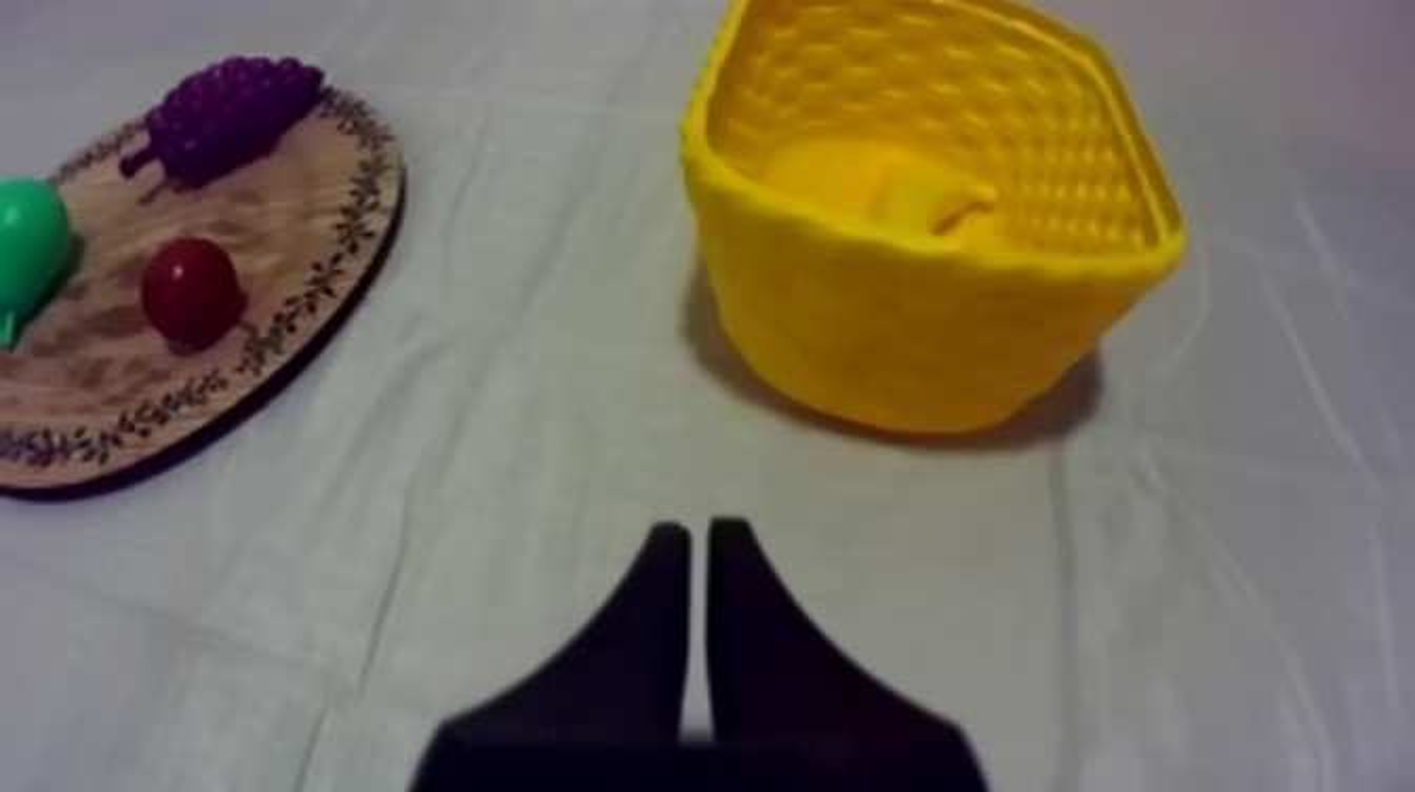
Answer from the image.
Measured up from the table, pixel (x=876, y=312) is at 75 mm.
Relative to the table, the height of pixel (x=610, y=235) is 0 mm.
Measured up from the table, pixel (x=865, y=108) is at 28 mm.
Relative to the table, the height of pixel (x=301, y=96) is 24 mm.
